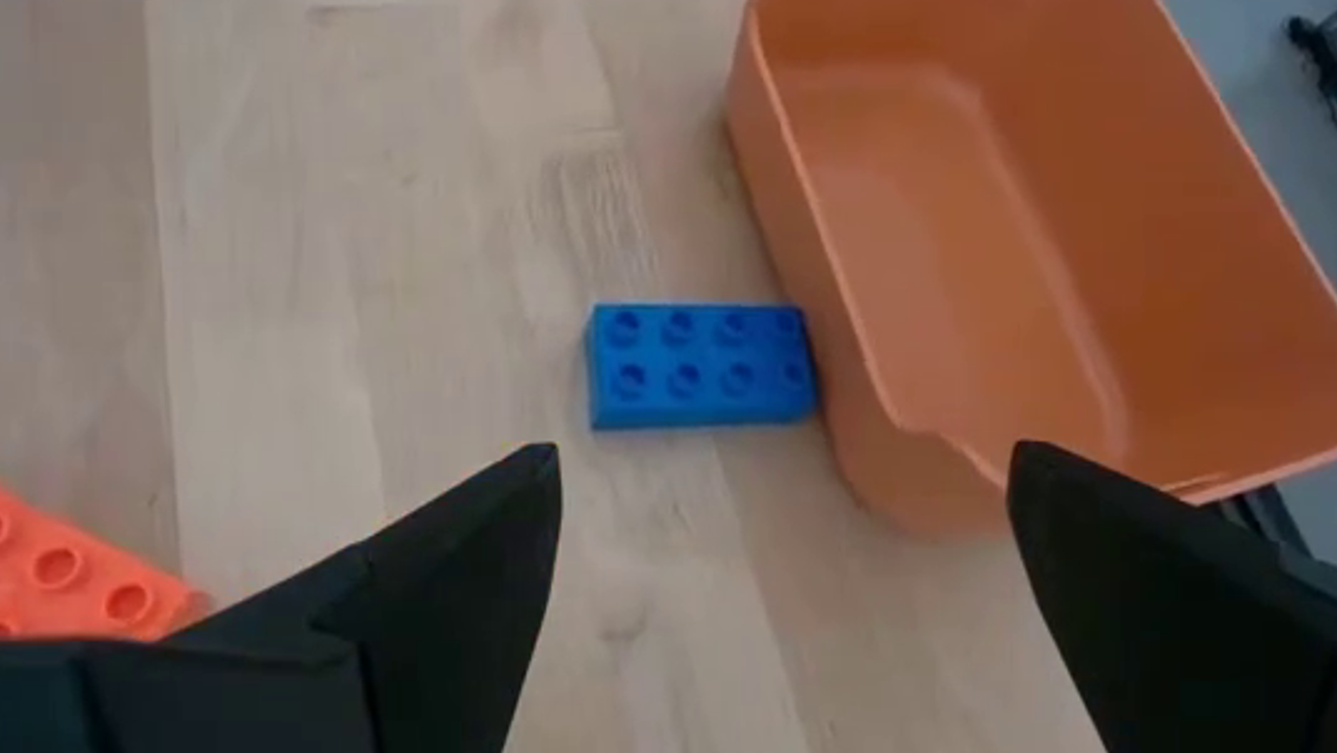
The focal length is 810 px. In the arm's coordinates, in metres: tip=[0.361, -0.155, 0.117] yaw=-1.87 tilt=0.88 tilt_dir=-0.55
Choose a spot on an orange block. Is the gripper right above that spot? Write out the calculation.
Orange block: pixel (11, 577)
Going straight down, the gripper lands at: (616, 611)
Error right in the image ≈ -0.128 m
Error up in the image ≈ -0.003 m
Image right, in the arm's axes = (cos(yaw), sin(yaw)) = (cos(-1.87), sin(-1.87)) = (-0.295, -0.956)
Image up, in the arm's axes = (-sin(yaw), cos(yaw)) = (0.956, -0.295)
Move = error right × image right + error up × image up = -0.128 × (-0.295, -0.956) + (-0.003) × (0.956, -0.295) = (0.035, 0.123) m
New position = tip + move = (0.361, -0.155) + (0.035, 0.123) = (0.396, -0.032) m
Length of the move = √(0.035² + 0.123²) = 0.128 m
Lined up (within 0.02 m)? 0.128 ≥ 0.02, so no
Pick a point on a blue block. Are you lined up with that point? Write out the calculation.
Blue block: pixel (697, 365)
Going straight down, the gripper lands at: (616, 611)
Error right in the image ≈ 0.015 m
Error up in the image ≈ 0.062 m
Image right, in the arm's axes = (cos(yaw), sin(yaw)) = (cos(-1.87), sin(-1.87)) = (-0.295, -0.956)
Image up, in the arm's axes = (-sin(yaw), cos(yaw)) = (0.956, -0.295)
Move = error right × image right + error up × image up = 0.015 × (-0.295, -0.956) + 0.062 × (0.956, -0.295) = (0.055, -0.033) m
New position = tip + move = (0.361, -0.155) + (0.055, -0.033) = (0.416, -0.188) m
Length of the move = √(0.055² + (-0.033)²) = 0.064 m
Lined up (within 0.02 m)? 0.064 ≥ 0.02, so no
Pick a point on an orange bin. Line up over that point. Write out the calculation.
Orange bin: pixel (1058, 285)
Going straight down, the gripper lands at: (616, 611)
Error right in the image ≈ 0.161 m
Error up in the image ≈ 0.123 m
Image right, in the arm's axes = (cos(yaw), sin(yaw)) = (cos(-1.87), sin(-1.87)) = (-0.295, -0.956)
Image up, in the arm's axes = (-sin(yaw), cos(yaw)) = (0.956, -0.295)
Move = error right × image right + error up × image up = 0.161 × (-0.295, -0.956) + 0.123 × (0.956, -0.295) = (0.070, -0.190) m
New position = tip + move = (0.361, -0.155) + (0.070, -0.190) = (0.431, -0.345) m
Length of the move = √(0.070² + (-0.190)²) = 0.202 m
Lined up to begin with (within 0.02 m)? 0.202 ≥ 0.02, so no
